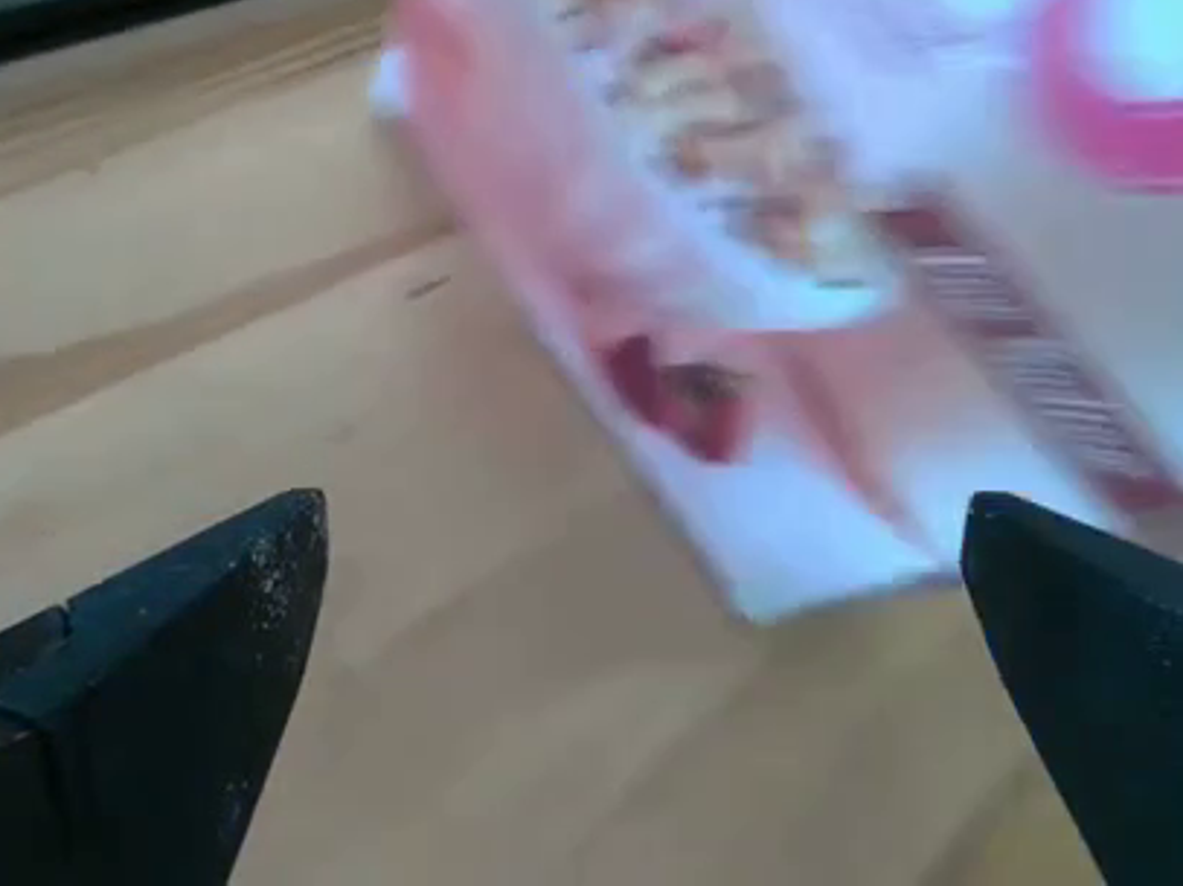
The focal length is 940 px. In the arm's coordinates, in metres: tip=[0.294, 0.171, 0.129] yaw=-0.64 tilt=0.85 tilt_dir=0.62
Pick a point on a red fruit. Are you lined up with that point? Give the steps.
Red fruit: pixel (704, 390)
Spot straight below the gripper: (425, 687)
Gap right in the picture ≈ 0.056 m
Gap up in the picture ≈ 0.068 m
Picture right, in the arm's axes = (cos(yaw), sin(yaw)) = (cos(-0.64), sin(-0.64)) = (0.802, -0.597)
Picture up, in the arm's axes = (-sin(yaw), cos(yaw)) = (0.597, 0.802)
Move = gap right × picture right + gap up × picture up = 0.056 × (0.802, -0.597) + 0.068 × (0.597, 0.802) = (0.086, 0.021) m
New position = tip + move = (0.294, 0.171) + (0.086, 0.021) = (0.380, 0.192) m
Length of the move = √(0.086² + 0.021²) = 0.089 m
Lined up (within 0.02 m)? 0.089 ≥ 0.02, so no
